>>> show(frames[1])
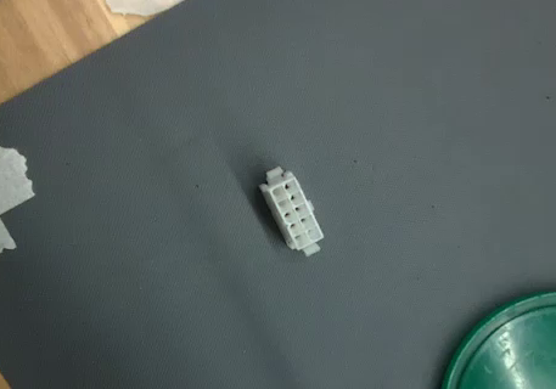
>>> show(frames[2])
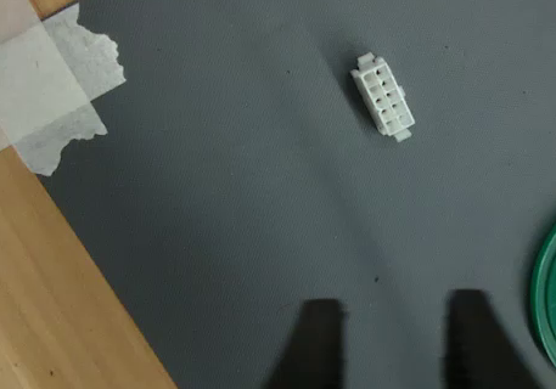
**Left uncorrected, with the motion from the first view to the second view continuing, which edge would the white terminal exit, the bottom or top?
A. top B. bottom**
A

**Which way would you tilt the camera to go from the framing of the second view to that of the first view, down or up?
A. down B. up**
B

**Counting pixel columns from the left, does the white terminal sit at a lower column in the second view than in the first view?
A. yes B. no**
B

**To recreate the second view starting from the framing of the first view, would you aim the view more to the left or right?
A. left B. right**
A

